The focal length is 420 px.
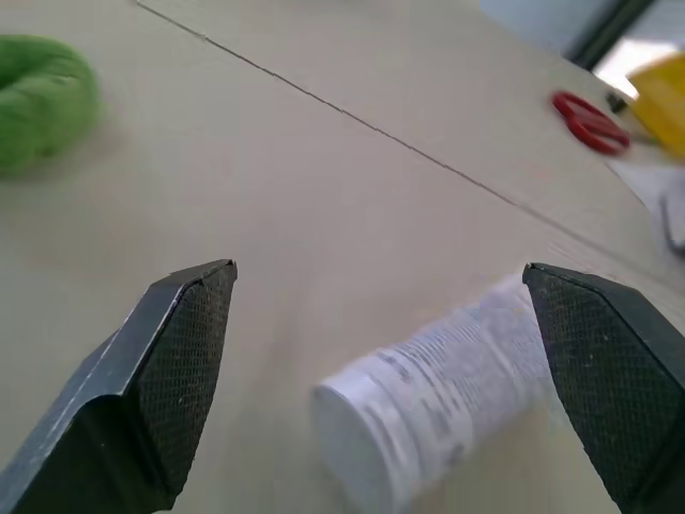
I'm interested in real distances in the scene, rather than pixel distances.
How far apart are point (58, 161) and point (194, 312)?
0.135m

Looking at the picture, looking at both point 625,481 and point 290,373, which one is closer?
point 625,481

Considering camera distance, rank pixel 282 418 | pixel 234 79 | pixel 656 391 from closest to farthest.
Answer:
pixel 656 391
pixel 282 418
pixel 234 79

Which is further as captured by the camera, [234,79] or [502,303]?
[234,79]

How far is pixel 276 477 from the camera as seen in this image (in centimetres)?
12.0

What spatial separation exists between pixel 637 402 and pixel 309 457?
3.67 inches

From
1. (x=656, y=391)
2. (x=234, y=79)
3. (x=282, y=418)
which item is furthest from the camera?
(x=234, y=79)

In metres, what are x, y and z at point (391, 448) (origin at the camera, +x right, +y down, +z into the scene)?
(0.014, 0.051, 0.111)

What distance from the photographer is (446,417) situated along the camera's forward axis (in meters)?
0.125

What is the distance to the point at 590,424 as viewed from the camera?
0.074 m

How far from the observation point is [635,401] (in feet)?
0.207

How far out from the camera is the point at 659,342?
2.45 inches

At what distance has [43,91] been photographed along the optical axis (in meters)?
0.150

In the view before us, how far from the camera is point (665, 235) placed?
34.1 centimetres

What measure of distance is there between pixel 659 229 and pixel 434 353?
12.52 inches

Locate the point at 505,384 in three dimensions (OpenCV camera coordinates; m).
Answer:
(0.057, 0.043, 0.142)

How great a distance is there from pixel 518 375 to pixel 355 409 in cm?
6.5

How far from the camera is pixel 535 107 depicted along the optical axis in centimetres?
42.7

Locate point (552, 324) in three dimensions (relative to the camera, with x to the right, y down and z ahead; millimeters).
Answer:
(45, 14, 88)

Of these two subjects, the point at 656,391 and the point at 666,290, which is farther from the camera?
the point at 666,290

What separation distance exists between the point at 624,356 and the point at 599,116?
0.474 meters

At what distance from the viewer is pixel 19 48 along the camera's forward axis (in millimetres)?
156
